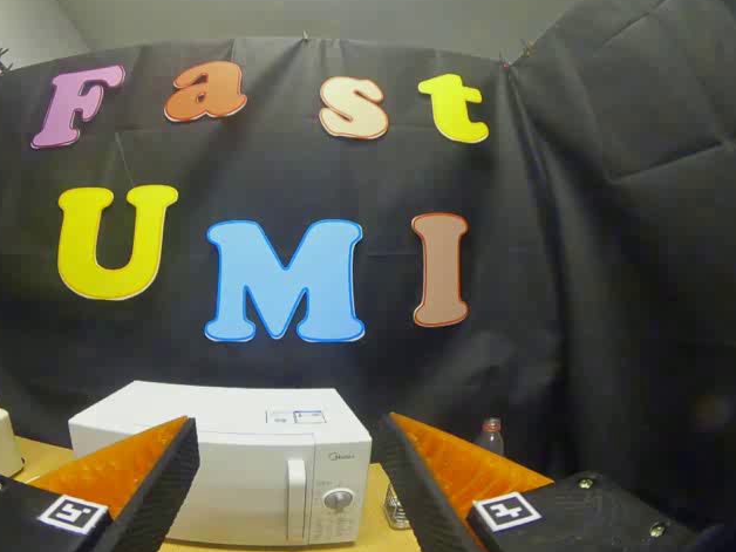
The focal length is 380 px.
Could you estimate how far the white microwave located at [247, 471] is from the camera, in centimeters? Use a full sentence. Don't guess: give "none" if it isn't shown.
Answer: The estimated depth of the white microwave located at [247, 471] from the camera is 39.4cm.
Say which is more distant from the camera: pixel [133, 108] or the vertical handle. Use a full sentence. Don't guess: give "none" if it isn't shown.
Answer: Between pixel [133, 108] and the vertical handle, the object deeper in the scene is pixel [133, 108].
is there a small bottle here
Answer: yes
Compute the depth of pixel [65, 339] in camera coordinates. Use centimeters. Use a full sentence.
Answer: Seen from the camera, pixel [65, 339] lies at a depth of 67.0cm.
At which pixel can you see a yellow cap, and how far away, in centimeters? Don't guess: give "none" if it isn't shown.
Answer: none
